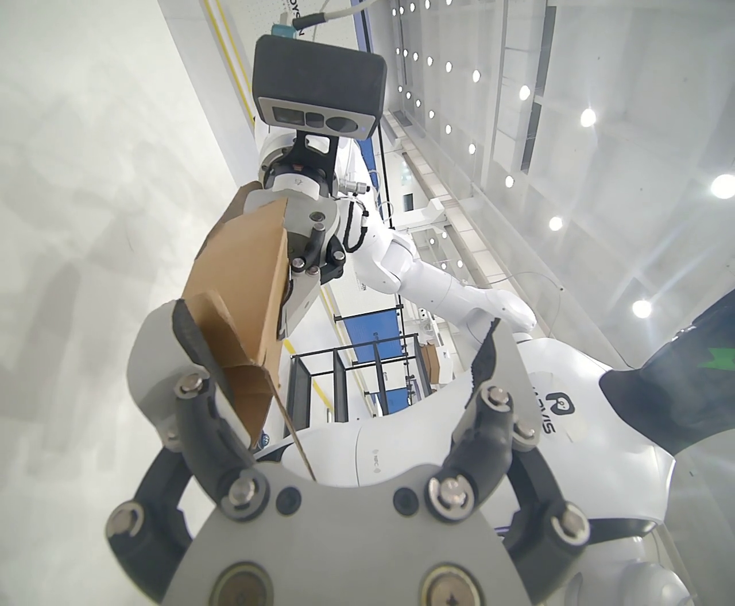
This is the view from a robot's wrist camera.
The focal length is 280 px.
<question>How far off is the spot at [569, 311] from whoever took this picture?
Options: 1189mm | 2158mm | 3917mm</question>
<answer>3917mm</answer>
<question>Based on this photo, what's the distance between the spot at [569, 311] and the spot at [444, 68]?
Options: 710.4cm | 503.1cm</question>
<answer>503.1cm</answer>
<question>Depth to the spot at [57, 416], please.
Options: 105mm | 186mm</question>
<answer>186mm</answer>
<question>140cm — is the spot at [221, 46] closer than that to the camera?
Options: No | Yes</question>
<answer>No</answer>
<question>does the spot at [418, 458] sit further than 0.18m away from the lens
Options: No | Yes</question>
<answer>Yes</answer>
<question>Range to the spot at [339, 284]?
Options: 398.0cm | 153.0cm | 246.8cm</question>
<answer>398.0cm</answer>
